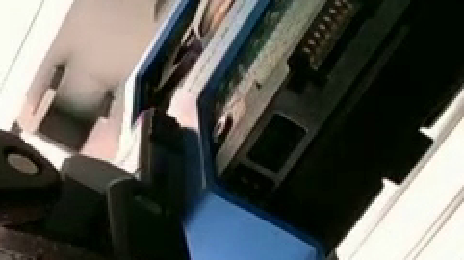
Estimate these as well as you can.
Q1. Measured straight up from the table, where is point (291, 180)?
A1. Its height is 34.4 centimetres.

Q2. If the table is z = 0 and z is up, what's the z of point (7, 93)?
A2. It's 0.0 centimetres up.

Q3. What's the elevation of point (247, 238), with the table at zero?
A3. Its height is 34.8 centimetres.

